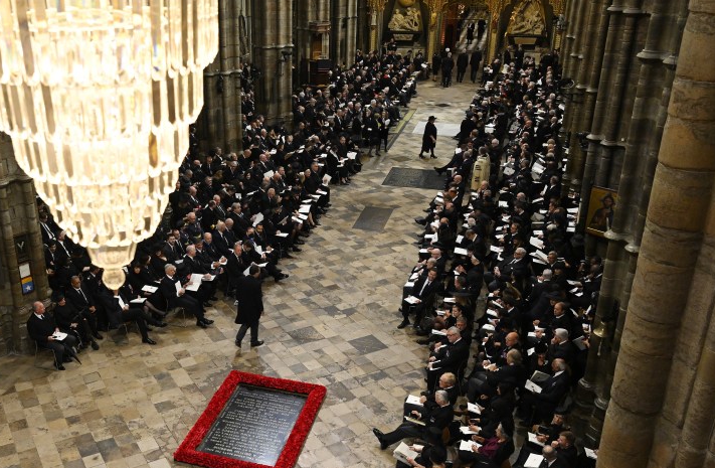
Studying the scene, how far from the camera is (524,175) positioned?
15544 mm

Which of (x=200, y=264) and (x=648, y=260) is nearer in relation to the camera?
(x=648, y=260)

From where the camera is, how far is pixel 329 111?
70.8 feet

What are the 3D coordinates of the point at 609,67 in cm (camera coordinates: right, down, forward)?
(439, -290, 1205)

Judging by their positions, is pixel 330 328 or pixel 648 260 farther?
pixel 330 328

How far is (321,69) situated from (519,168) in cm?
1089

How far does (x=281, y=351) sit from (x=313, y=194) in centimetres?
584

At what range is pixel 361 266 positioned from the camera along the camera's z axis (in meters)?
13.9

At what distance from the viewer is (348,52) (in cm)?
3053

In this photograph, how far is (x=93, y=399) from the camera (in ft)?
31.6

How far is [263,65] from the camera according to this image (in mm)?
21227

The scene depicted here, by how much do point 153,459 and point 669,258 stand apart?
6.77m

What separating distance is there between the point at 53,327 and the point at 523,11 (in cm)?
2741

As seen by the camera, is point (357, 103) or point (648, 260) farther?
point (357, 103)

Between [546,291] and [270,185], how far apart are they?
22.9ft

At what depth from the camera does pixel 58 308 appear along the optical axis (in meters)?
10.4

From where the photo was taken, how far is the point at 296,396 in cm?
990

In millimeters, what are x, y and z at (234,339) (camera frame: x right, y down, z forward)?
(-2008, 1721, 11190)

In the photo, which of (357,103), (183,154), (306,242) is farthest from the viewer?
(357,103)

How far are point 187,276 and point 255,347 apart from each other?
6.02 ft

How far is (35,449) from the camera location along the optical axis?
340 inches

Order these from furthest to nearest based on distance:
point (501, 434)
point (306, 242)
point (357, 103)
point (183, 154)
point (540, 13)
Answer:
point (540, 13)
point (357, 103)
point (306, 242)
point (501, 434)
point (183, 154)

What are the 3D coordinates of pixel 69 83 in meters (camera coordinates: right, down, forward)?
(-1.50, -0.79, 3.48)
